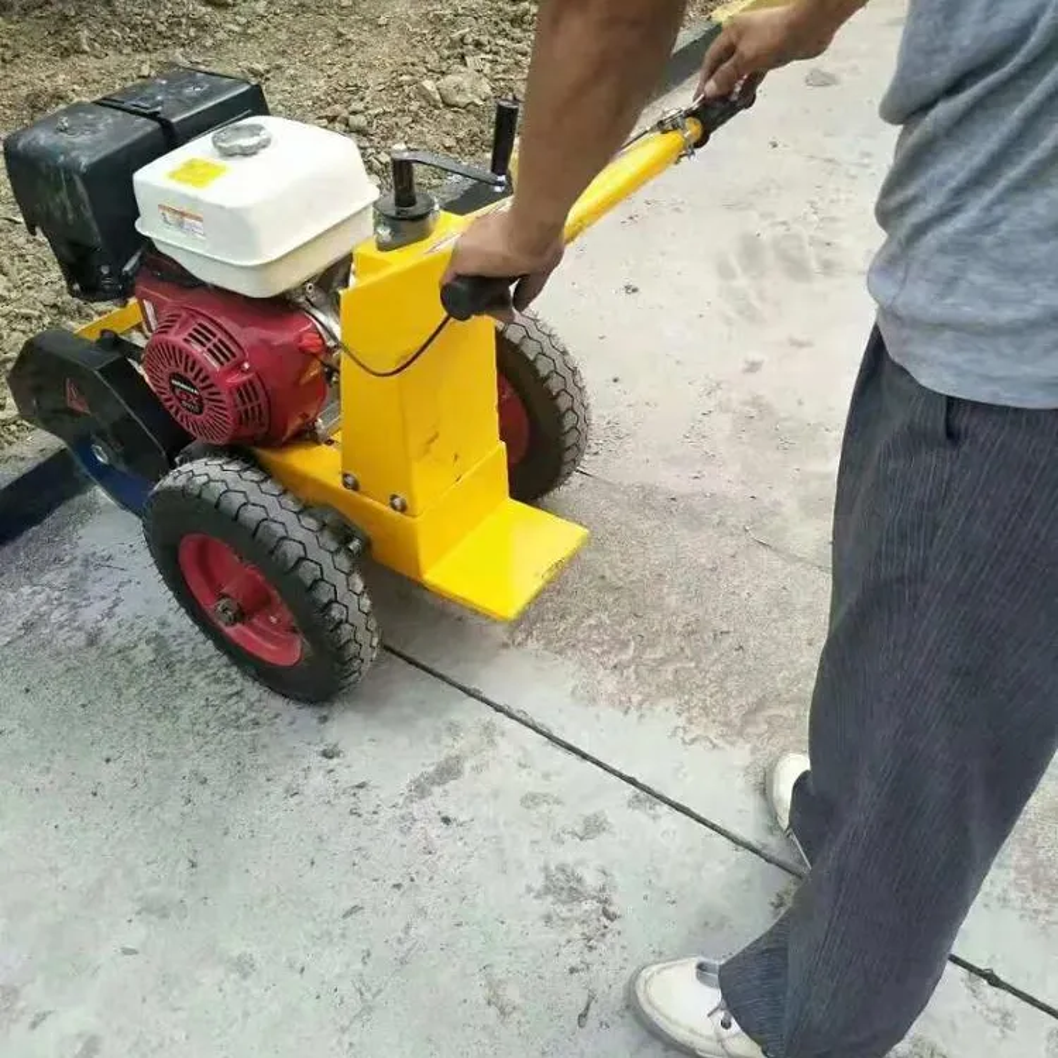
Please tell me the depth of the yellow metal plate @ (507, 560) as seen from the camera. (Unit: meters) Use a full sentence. Measured from the camera, the yellow metal plate @ (507, 560) is 2.612 meters away.
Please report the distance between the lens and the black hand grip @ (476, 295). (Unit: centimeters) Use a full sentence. The black hand grip @ (476, 295) sits 206.1 centimeters from the camera.
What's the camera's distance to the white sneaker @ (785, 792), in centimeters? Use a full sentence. From where the picture was taken, the white sneaker @ (785, 792) is about 250.8 centimeters away.
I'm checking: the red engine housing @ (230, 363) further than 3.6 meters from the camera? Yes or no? No.
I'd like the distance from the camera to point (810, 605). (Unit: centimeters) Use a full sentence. The camera is separated from point (810, 605) by 281.9 centimeters.
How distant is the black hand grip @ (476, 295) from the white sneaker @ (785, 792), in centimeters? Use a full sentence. Between the white sneaker @ (785, 792) and the black hand grip @ (476, 295), the distance is 88.2 centimeters.
